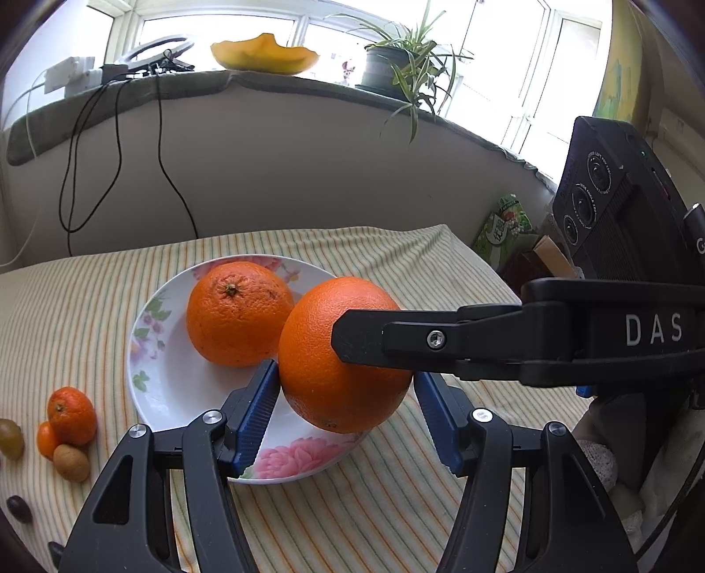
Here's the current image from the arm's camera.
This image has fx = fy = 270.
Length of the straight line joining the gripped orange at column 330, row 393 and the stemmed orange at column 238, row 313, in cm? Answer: 7.8 cm
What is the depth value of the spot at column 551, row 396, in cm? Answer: 21.7 cm
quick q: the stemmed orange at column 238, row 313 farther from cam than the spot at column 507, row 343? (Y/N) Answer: Y
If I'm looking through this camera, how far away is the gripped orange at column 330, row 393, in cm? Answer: 9.5 cm
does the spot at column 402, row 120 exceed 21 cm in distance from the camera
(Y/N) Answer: Y
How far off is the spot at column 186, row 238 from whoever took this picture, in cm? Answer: 40.4 cm
